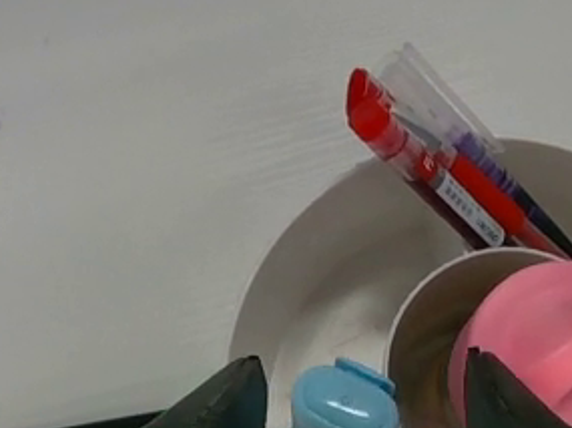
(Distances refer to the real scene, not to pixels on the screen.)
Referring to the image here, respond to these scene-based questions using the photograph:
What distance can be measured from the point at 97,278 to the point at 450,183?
6.71 inches

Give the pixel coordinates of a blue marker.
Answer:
(344, 426)

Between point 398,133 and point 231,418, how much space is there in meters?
0.096

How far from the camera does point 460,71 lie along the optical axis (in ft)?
1.130

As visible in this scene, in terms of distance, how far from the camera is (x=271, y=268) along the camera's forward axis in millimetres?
230

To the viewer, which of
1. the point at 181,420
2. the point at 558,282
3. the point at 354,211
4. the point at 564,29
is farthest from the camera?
the point at 564,29

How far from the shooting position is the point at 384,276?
305 mm

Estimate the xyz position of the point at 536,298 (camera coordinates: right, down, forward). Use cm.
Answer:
(5.1, 1.7, 15.7)

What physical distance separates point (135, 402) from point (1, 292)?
0.235ft

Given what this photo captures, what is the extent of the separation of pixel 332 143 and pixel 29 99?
0.432 feet

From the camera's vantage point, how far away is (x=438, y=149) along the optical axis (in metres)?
0.208

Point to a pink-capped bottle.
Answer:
(568, 356)

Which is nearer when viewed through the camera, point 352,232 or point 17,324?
point 352,232

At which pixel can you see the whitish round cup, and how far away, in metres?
(328, 276), 0.282 metres

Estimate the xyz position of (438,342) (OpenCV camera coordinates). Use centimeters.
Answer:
(4.0, 3.4, 20.5)

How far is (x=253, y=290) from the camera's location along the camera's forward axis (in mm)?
227

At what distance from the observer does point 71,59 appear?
365 millimetres

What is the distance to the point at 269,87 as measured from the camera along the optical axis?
1.149ft

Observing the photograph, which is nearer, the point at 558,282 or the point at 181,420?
the point at 181,420

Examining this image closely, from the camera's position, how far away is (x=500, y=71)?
0.342 metres
